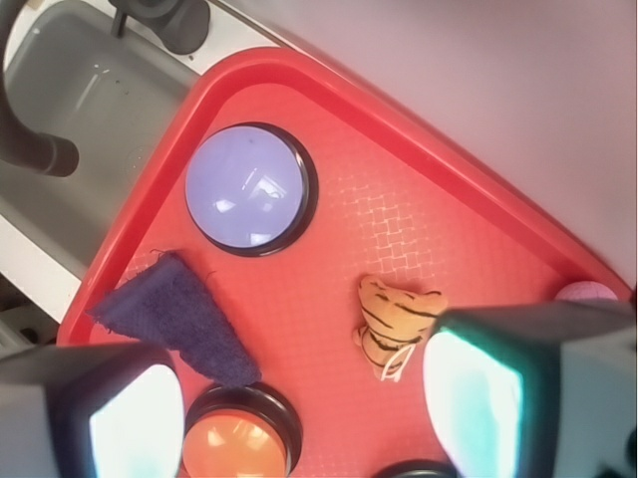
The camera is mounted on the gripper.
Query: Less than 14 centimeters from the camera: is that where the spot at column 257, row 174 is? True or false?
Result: False
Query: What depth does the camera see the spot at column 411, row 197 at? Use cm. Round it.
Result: Around 23 centimeters.
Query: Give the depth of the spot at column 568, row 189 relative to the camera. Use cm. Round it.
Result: 19 centimeters or so.
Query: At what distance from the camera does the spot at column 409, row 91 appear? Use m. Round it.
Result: It's about 0.20 meters away.
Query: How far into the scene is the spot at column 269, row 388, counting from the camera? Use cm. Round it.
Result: It's roughly 24 centimeters from the lens.
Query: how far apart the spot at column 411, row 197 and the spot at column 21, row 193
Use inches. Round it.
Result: I get 12 inches.
